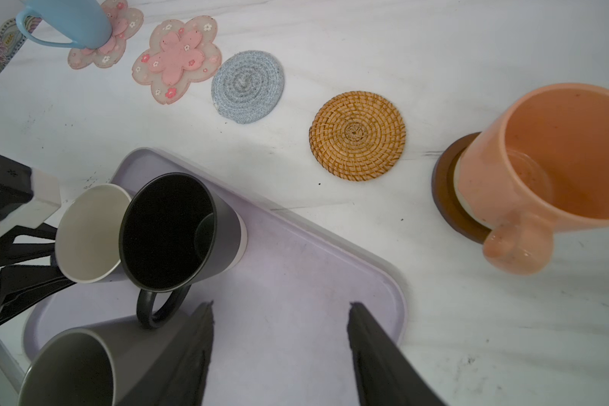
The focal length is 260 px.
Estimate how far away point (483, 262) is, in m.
0.241
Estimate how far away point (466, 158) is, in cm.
22.3
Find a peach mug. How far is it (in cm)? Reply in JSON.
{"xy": [555, 171], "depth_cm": 22.3}
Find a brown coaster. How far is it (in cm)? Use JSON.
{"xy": [454, 213], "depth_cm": 24.9}
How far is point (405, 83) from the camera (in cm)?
31.0
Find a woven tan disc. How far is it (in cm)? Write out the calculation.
Position in the image: (357, 128)
Edges: (322, 107), (393, 164)
Size in the image = √((393 - 322)² + (164 - 107)²) = 91 px
Physical size ≈ 10.6 cm
Distance from the camera = focal length · physical size / size in the image = 260 · 10.6 / 91 = 30.3 cm
